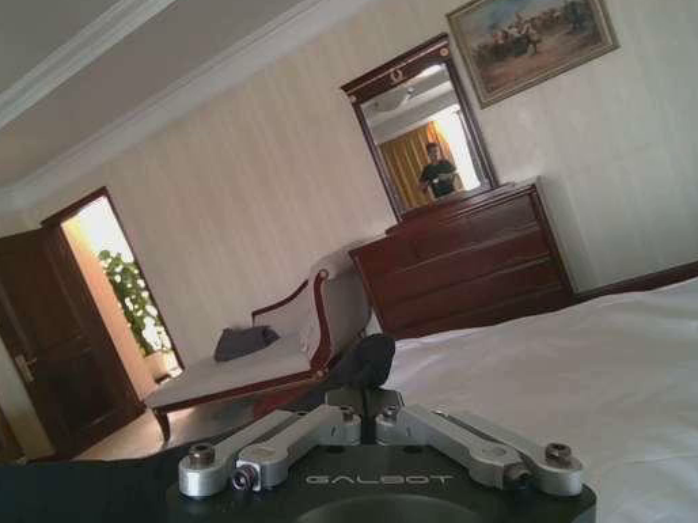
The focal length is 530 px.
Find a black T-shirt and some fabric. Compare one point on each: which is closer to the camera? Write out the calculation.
Black T-shirt: at (442, 188), depth ≈ 341.4 cm
Fabric: at (236, 344), depth ≈ 389.4 cm
Comparison: 341.4 < 389.4
Closer to the camera: black T-shirt
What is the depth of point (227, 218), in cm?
411.4
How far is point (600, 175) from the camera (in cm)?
308.7
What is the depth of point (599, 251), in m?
3.186
